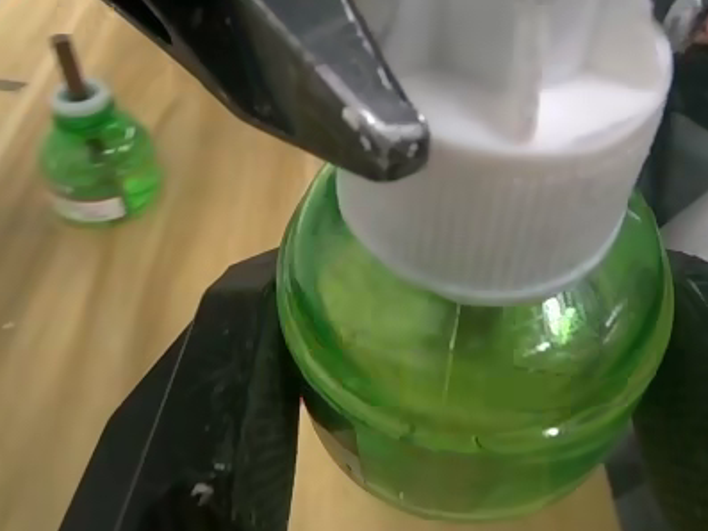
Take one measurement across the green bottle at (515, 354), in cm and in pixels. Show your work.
Actual span ≈ 3.7 cm
Edge pixels: (285, 336), (657, 366)
Span in the image = √((657 − 285)² + (366 − 336)²) = 373 px
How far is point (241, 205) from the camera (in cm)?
28.5
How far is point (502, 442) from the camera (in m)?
0.065
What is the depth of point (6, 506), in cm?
19.3
